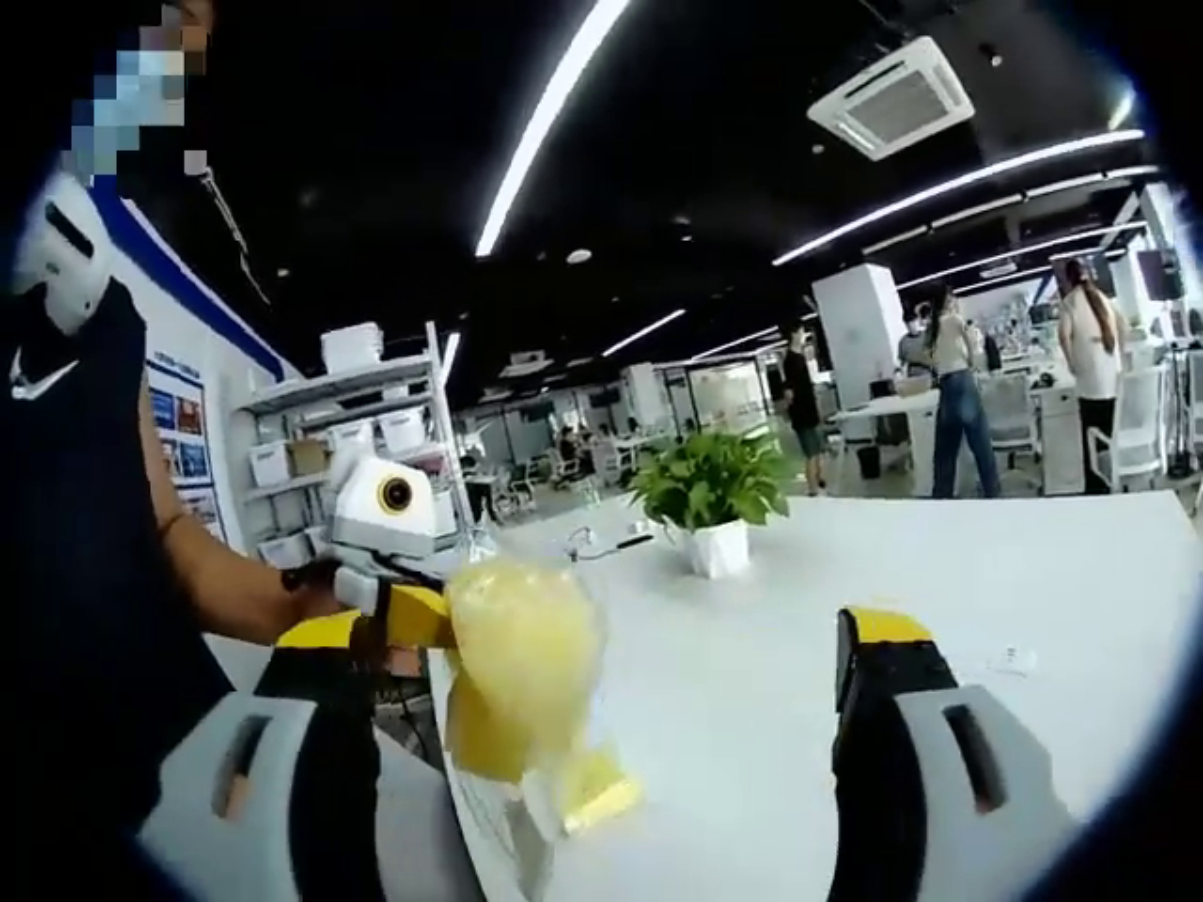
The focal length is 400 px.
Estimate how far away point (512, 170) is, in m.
1.92
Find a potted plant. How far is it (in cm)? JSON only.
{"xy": [707, 487], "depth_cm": 73.7}
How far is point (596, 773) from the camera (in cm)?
31.0
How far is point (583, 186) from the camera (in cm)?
243.4
